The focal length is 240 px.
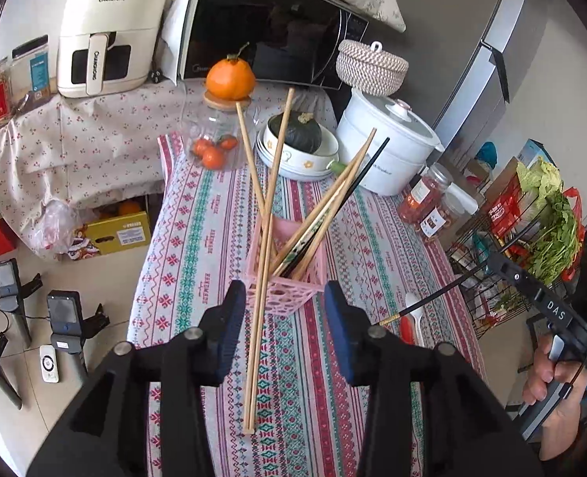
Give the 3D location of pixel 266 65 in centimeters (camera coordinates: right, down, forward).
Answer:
(-5.8, -38.4, 43.3)

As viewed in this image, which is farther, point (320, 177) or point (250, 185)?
point (320, 177)

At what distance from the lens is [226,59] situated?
288mm

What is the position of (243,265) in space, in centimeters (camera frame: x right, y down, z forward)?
(-6.6, 3.6, 31.6)

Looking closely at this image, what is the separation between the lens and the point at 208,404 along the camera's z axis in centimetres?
19.8

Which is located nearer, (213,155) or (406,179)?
(213,155)

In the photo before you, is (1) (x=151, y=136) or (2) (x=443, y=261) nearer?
(1) (x=151, y=136)

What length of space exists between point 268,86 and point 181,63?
0.252m

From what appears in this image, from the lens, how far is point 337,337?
90 millimetres

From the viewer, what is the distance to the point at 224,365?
72mm

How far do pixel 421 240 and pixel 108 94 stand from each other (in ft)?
2.443

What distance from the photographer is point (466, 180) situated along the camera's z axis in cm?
201.1

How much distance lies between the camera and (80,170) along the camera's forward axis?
1.161 feet

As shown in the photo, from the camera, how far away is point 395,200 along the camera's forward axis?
0.545 m

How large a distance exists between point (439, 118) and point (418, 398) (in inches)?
27.25

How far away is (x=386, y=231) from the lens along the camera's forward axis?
1.519 feet

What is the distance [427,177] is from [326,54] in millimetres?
389

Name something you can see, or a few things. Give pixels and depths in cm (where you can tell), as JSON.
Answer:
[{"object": "dark green squash", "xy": [298, 136], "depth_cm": 39.5}, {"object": "white spoon", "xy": [411, 299]}, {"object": "pink lattice basket", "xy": [291, 290], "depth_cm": 23.2}]
